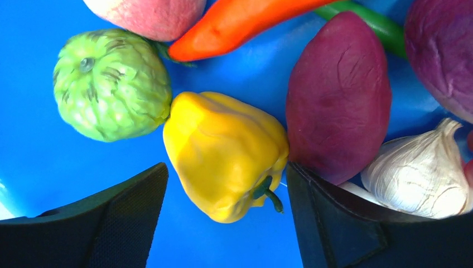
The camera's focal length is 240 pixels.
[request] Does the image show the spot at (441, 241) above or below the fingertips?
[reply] Below.
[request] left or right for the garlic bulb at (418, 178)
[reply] Right.
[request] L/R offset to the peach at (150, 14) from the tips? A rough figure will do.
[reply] Left 4 centimeters.
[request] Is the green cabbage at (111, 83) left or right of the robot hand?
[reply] Left.
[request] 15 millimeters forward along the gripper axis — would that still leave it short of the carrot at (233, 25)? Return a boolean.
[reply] True
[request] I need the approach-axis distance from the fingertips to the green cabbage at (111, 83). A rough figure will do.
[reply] 2 centimeters.
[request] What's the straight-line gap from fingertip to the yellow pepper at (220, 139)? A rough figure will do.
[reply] 3 centimeters.
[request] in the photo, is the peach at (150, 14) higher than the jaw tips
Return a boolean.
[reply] True.
